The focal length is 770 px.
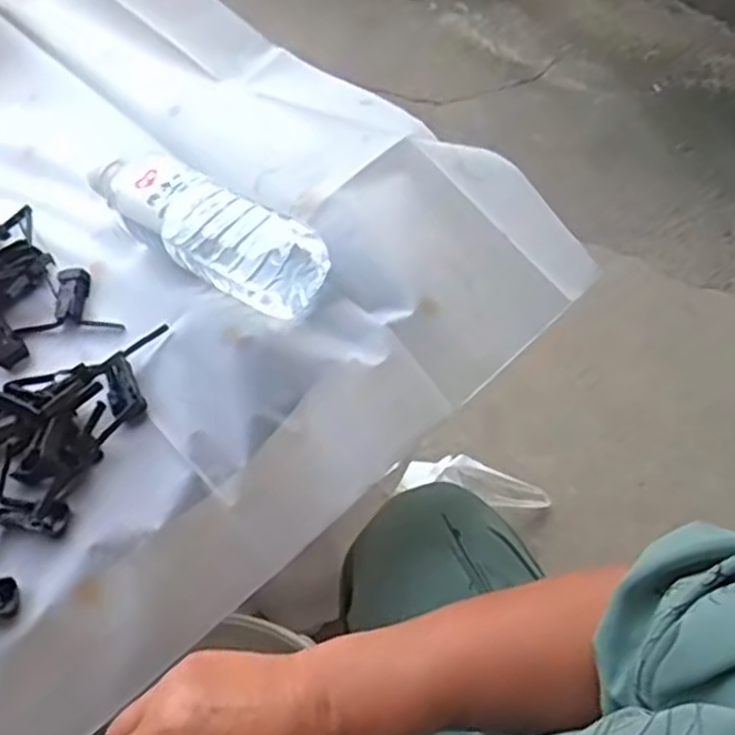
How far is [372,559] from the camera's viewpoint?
56.5 centimetres

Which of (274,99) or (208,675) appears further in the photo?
(274,99)

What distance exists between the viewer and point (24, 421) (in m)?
0.489

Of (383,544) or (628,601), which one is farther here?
(383,544)

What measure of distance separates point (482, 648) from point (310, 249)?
0.939ft

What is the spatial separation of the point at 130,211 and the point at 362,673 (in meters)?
0.355

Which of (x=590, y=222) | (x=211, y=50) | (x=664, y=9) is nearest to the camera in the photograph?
(x=211, y=50)

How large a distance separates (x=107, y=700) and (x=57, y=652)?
0.129 ft

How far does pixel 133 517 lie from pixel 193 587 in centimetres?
5.6

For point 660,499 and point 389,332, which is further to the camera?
point 660,499

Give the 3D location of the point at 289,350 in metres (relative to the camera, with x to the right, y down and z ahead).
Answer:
(-0.052, -0.011, 0.514)

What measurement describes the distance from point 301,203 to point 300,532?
0.241 metres

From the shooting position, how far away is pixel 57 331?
561mm

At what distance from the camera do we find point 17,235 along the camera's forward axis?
1.943ft

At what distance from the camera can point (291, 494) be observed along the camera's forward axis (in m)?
0.491

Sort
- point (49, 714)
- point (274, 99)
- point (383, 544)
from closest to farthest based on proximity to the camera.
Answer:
point (49, 714) < point (383, 544) < point (274, 99)

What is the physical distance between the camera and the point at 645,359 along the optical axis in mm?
1059

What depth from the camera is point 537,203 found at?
60.4cm

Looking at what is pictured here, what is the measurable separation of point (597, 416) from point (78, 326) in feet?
2.319

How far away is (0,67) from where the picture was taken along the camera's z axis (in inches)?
29.67

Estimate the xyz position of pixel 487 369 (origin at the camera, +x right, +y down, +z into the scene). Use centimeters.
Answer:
(8.5, 0.1, 54.0)

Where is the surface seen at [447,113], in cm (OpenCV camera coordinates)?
(15.3, -48.3, 146.7)

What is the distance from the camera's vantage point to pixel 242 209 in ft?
1.769
